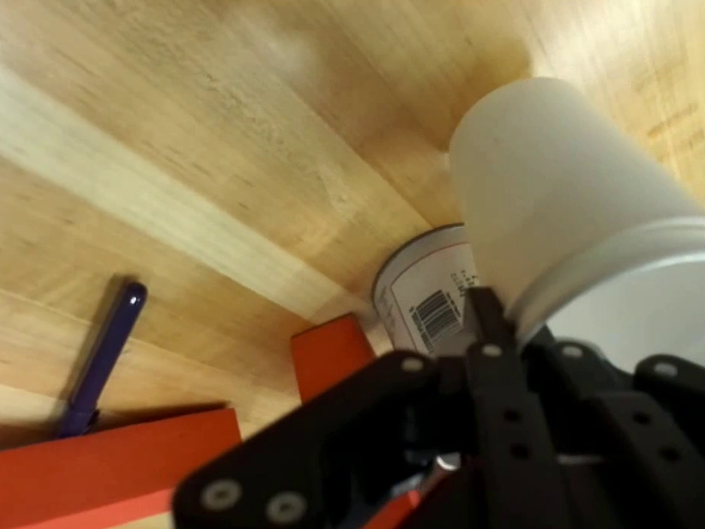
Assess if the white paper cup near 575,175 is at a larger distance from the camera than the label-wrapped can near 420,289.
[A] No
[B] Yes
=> [A]
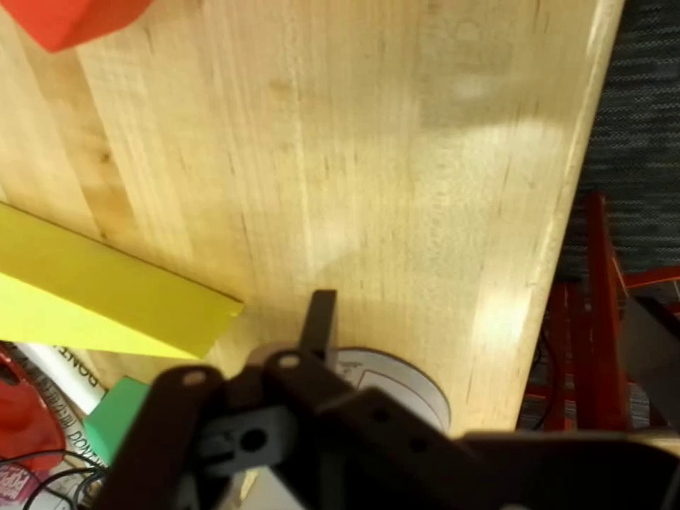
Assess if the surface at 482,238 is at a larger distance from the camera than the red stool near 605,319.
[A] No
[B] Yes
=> [A]
